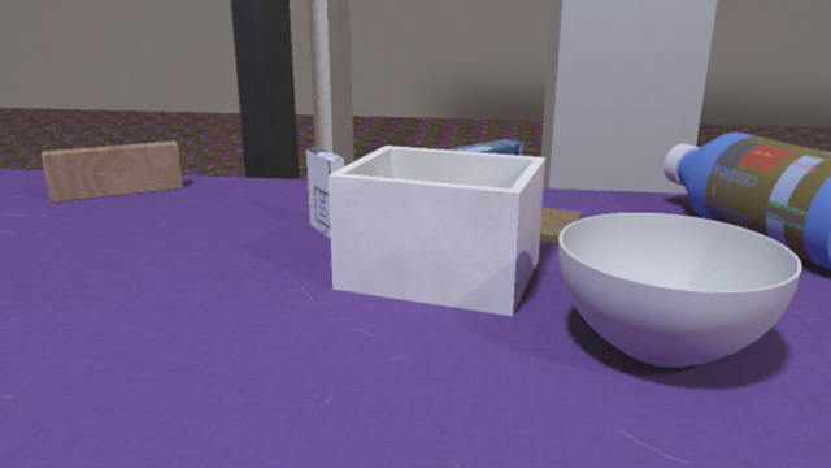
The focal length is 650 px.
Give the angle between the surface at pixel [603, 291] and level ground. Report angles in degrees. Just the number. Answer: 82
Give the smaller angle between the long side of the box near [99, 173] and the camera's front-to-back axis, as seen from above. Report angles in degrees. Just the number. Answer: 64
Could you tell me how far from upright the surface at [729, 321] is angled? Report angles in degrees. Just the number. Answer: 12
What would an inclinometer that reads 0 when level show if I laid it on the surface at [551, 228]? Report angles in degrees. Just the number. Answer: 1
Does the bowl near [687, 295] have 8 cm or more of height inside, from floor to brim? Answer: no
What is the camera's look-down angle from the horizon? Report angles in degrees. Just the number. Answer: 19
